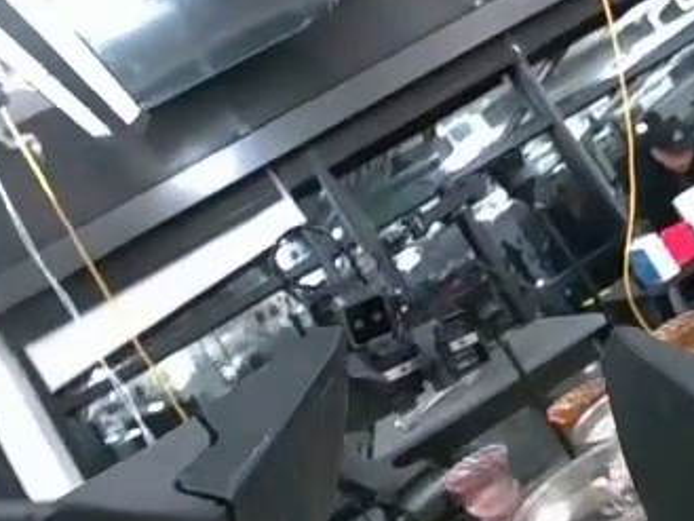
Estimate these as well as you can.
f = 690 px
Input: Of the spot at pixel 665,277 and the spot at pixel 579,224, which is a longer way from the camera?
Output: the spot at pixel 579,224
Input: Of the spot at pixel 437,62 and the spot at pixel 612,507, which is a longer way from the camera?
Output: the spot at pixel 437,62
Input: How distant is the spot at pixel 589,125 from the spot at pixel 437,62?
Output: ~0.98 m
